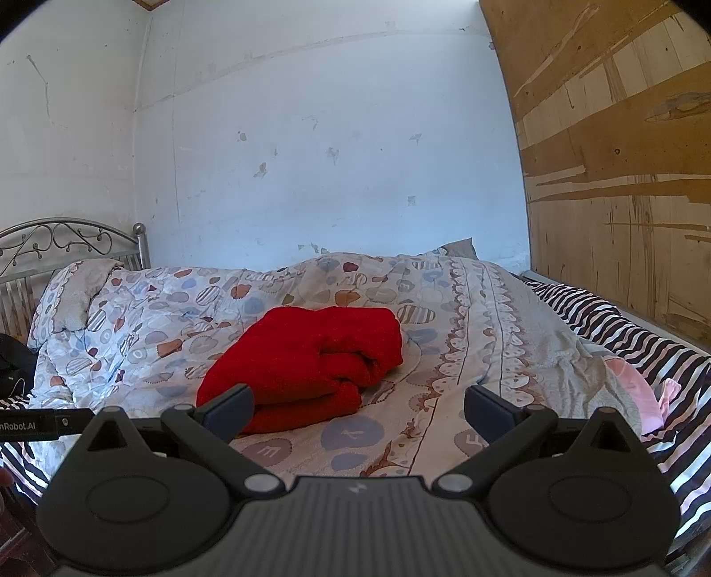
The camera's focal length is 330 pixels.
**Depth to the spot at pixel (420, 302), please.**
Around 726 millimetres.

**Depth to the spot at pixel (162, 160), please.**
Around 1678 millimetres.

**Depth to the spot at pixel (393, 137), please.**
Around 1515 millimetres.

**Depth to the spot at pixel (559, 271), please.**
Around 1227 millimetres.

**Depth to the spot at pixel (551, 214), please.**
Around 1218 millimetres.

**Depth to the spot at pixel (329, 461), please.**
Around 277 millimetres.

